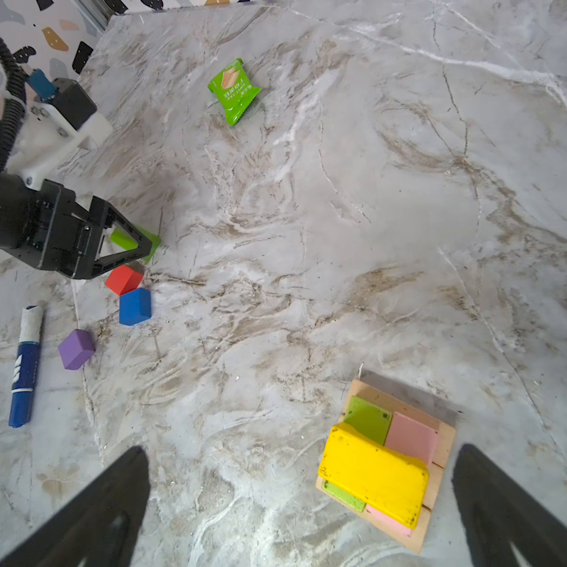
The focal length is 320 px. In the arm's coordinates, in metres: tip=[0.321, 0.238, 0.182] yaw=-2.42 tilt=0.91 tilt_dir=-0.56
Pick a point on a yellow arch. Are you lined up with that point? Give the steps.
Yellow arch: at (373, 478)
Where the gripper would land, going straight down: (361, 440)
Error right in the image ≈ 0.005 m
Error up in the image ≈ -0.018 m
Image right, in the arm's axes = (cos(yaw), sin(yaw)) = (cos(-2.42), sin(-2.42)) = (-0.751, -0.661)
Image up, in the arm's axes = (-sin(yaw), cos(yaw)) = (0.661, -0.751)
Move = error right × image right + error up × image up = 0.005 × (-0.751, -0.661) + (-0.018) × (0.661, -0.751) = (-0.016, 0.010) m
Goal = tip + move = (0.321, 0.238) + (-0.016, 0.010) = (0.305, 0.248) m
Distance to move = √((-0.016)² + 0.010²) = 0.019 m
Lined up (within 0.02 m)? 0.019 < 0.02, so yes
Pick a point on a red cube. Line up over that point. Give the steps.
Red cube: at (123, 279)
Where the gripper would land, going straight down: (361, 440)
Error right in the image ≈ -0.260 m
Error up in the image ≈ 0.147 m
Image right, in the arm's axes = (cos(yaw), sin(yaw)) = (cos(-2.42), sin(-2.42)) = (-0.751, -0.661)
Image up, in the arm's axes = (-sin(yaw), cos(yaw)) = (0.661, -0.751)
Move = error right × image right + error up × image up = -0.260 × (-0.751, -0.661) + 0.147 × (0.661, -0.751) = (0.292, 0.061) m
Goal = tip + move = (0.321, 0.238) + (0.292, 0.061) = (0.613, 0.299) m
Distance to move = √(0.292² + 0.061²) = 0.298 m
Lined up already (within 0.02 m)? 0.298 ≥ 0.02, so no
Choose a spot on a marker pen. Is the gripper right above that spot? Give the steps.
Marker pen: at (24, 365)
Where the gripper would land, going straight down: (361, 440)
Error right in the image ≈ -0.389 m
Error up in the image ≈ 0.067 m
Image right, in the arm's axes = (cos(yaw), sin(yaw)) = (cos(-2.42), sin(-2.42)) = (-0.751, -0.661)
Image up, in the arm's axes = (-sin(yaw), cos(yaw)) = (0.661, -0.751)
Move = error right × image right + error up × image up = -0.389 × (-0.751, -0.661) + 0.067 × (0.661, -0.751) = (0.336, 0.207) m
Goal = tip + move = (0.321, 0.238) + (0.336, 0.207) = (0.657, 0.445) m
Distance to move = √(0.336² + 0.207²) = 0.395 m
Lined up (within 0.02 m)? 0.395 ≥ 0.02, so no
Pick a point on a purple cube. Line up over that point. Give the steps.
Purple cube: at (76, 348)
Where the gripper would land, going straight down: (361, 440)
Error right in the image ≈ -0.309 m
Error up in the image ≈ 0.079 m
Image right, in the arm's axes = (cos(yaw), sin(yaw)) = (cos(-2.42), sin(-2.42)) = (-0.751, -0.661)
Image up, in the arm's axes = (-sin(yaw), cos(yaw)) = (0.661, -0.751)
Move = error right × image right + error up × image up = -0.309 × (-0.751, -0.661) + 0.079 × (0.661, -0.751) = (0.284, 0.145) m
Goal = tip + move = (0.321, 0.238) + (0.284, 0.145) = (0.605, 0.383) m
Distance to move = √(0.284² + 0.145²) = 0.319 m
Lined up already (within 0.02 m)? 0.319 ≥ 0.02, so no
